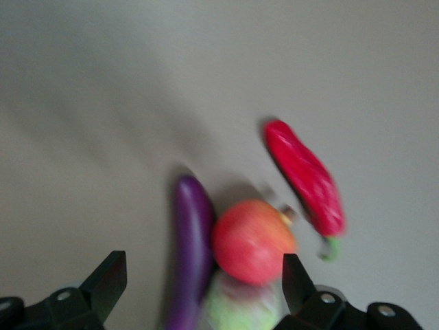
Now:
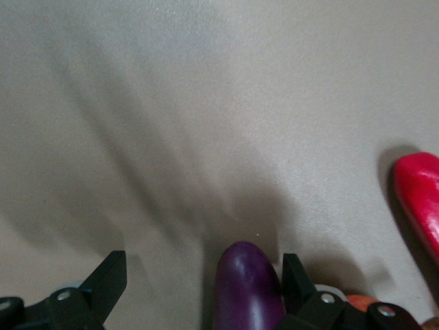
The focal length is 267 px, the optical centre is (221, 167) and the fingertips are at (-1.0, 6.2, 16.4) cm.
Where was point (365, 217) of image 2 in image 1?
[254, 156]
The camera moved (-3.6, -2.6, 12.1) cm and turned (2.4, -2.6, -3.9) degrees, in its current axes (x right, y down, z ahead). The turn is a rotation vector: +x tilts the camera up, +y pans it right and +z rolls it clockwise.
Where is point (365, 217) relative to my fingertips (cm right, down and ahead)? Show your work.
In image 1: (254, 156)
Lens distortion: small
With the camera's turn undone = (254, 156) rotated by (-2.4, 2.6, 3.9) degrees = (267, 170)
Disparity in x = 267 - 365 = -98 px
Pixels from centre = 267 - 221 = 46 px
Depth = (focal length * move right - pixels from centre * move ahead) / disparity = (267 * (-3.6) - 46 * 12.1) / (-98) = (-961.2 - 556.6) / (-98) = -1517.8 / (-98) = 15.5 cm
Right of the camera = (x - centre x) * depth / focal length = (365 - 221) * 15.5 / 267 = 8.4 cm
Down from the camera = (y - centre y) * depth / focal length = (217 - 167) * 15.5 / 267 = 2.9 cm
From the fingertips = (right, down, depth) - fingertips = (8.4, 2.9, 15.5) - (-1.0, 6.2, 16.4) = (9.4, -3.3, -0.9) cm
Between the fingers? no
